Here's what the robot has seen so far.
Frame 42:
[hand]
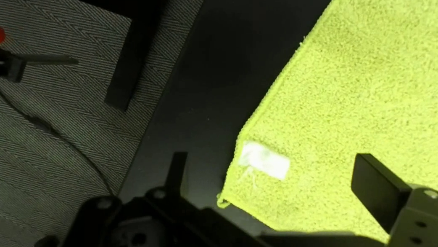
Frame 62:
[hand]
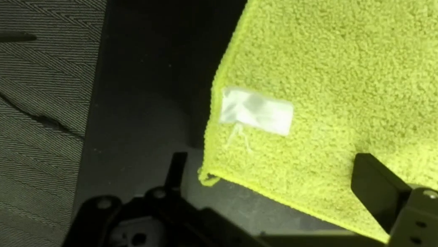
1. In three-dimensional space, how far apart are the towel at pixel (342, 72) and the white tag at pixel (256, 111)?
Looks like 47 millimetres.
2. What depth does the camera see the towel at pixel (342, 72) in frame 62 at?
Around 154 millimetres.
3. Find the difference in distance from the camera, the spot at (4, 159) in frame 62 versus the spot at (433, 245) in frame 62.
My estimate is 1040 millimetres.
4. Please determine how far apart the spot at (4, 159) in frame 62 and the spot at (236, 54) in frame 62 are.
1266 millimetres or so.
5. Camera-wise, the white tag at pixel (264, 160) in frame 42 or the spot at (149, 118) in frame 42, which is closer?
Closer: the white tag at pixel (264, 160) in frame 42
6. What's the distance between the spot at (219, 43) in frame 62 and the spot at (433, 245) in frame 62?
I'd say 118 millimetres.
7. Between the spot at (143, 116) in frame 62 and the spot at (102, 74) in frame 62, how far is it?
I'd say 32 millimetres.
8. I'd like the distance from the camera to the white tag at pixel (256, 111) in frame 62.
Roughly 165 millimetres from the viewpoint.
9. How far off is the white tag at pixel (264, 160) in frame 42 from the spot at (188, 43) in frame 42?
They're about 105 millimetres apart.
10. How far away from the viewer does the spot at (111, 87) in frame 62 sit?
I'd say 172 millimetres.
